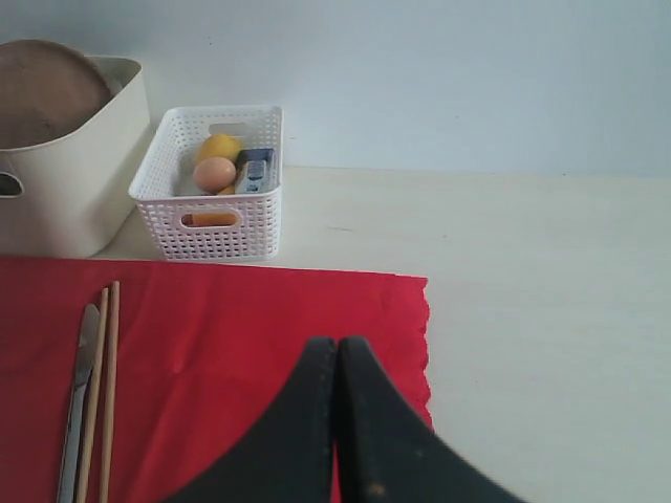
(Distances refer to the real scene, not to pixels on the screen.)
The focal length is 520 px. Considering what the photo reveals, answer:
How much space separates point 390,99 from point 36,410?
489 millimetres

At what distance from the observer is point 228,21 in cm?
60.6

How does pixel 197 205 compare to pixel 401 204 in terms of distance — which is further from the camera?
pixel 401 204

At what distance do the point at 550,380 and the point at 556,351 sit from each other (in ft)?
0.111

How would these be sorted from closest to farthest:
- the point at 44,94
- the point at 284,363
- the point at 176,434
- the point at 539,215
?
the point at 176,434 < the point at 284,363 < the point at 44,94 < the point at 539,215

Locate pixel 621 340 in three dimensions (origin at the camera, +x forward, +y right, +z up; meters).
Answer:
(0.460, 0.254, -0.096)

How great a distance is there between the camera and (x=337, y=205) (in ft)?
2.081

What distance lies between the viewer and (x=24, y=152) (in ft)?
1.500

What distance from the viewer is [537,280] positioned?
52.1 cm

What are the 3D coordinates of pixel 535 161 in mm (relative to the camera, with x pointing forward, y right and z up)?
(675, 263, 90)

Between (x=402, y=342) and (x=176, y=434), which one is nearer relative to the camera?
(x=176, y=434)

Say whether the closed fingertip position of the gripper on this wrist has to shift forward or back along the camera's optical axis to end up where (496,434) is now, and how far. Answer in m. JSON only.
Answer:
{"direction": "forward", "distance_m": 0.270}

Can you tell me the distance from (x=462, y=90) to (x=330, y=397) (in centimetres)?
59.1

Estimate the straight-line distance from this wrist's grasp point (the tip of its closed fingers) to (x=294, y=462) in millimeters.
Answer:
51

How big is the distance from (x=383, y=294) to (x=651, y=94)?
40.5cm

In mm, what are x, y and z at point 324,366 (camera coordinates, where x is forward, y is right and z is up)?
(99, -2, -26)

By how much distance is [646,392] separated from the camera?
1.366 ft

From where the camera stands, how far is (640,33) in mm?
563

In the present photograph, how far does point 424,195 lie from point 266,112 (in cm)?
22.7

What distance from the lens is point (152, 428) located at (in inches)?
15.41

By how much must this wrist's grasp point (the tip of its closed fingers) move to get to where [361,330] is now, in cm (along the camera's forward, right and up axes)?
(34.2, 2.4, -5.5)

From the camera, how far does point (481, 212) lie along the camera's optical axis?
61.6 cm

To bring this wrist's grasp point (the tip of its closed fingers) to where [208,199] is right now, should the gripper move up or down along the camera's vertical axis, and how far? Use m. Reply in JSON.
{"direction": "up", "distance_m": 0.064}

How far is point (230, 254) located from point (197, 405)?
179 mm

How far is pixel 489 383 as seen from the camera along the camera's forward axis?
425mm

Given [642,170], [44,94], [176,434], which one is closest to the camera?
[176,434]

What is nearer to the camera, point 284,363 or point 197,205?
point 284,363
